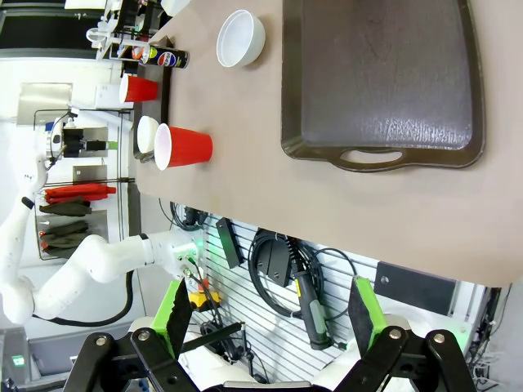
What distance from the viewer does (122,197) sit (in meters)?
4.005

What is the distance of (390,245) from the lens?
345 mm

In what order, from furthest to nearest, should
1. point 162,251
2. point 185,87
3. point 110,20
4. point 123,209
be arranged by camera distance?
point 123,209 > point 110,20 > point 162,251 > point 185,87

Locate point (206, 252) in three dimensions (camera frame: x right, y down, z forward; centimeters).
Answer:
(-20.3, 17.3, 99.4)

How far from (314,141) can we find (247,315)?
621mm

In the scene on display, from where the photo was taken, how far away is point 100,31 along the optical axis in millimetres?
2108

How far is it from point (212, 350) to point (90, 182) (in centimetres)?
362.2

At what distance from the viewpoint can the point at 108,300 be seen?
3.895 metres

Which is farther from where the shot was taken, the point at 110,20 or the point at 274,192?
the point at 110,20

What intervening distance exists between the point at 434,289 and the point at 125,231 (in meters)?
4.448

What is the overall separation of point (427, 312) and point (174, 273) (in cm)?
82.8

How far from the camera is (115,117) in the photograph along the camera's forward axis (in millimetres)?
3658

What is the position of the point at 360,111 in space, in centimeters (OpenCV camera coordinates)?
(12.3, -11.7, 35.8)

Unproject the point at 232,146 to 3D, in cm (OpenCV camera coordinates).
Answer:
(-6.6, -11.1, 58.2)

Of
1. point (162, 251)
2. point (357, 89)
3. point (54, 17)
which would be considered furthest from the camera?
point (54, 17)

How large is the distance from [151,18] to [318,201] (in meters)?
2.761

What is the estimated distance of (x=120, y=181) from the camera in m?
3.944

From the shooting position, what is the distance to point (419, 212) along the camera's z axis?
0.312 metres

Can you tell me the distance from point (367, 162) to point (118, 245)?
2.749ft

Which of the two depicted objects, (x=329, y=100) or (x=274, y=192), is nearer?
(x=329, y=100)

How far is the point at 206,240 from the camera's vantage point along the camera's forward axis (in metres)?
0.991

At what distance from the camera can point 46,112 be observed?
2.986m
